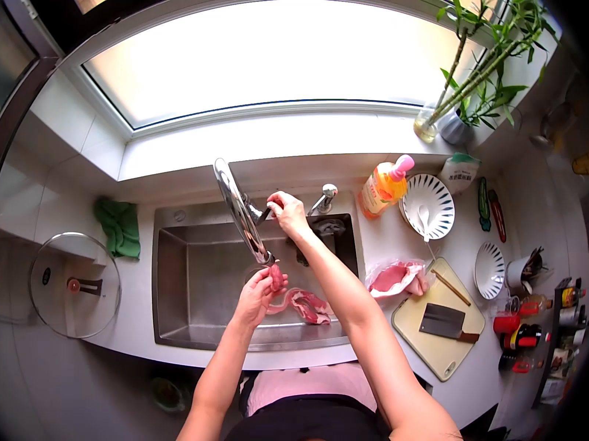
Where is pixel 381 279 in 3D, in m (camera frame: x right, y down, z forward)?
(0.245, 0.163, 0.585)

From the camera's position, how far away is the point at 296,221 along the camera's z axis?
47.9 centimetres

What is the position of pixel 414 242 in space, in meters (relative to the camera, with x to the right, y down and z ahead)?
(0.372, 0.067, 0.630)

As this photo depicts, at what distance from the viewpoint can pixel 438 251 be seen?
63.7 cm

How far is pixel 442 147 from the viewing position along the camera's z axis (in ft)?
1.936

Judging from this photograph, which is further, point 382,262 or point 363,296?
point 382,262

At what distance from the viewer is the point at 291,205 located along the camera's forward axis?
0.497m

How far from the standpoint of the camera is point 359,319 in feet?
1.106

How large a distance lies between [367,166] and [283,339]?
24.12 inches

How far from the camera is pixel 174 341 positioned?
1.798ft

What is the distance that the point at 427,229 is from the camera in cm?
59.3

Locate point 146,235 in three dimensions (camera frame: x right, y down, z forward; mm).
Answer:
(-479, 51, 625)

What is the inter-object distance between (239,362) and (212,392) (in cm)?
8.7

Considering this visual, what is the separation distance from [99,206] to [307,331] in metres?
0.860

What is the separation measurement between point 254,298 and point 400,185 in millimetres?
432

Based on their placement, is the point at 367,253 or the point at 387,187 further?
the point at 367,253

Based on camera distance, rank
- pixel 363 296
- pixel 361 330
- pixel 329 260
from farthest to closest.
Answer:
1. pixel 329 260
2. pixel 363 296
3. pixel 361 330

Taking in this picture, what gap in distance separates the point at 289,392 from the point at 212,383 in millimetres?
172

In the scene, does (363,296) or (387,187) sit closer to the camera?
(363,296)

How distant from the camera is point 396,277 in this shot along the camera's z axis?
0.587 meters

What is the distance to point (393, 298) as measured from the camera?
58.0 cm

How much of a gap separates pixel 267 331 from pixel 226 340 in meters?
0.371

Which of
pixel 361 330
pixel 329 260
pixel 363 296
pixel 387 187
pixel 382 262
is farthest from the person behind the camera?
pixel 382 262
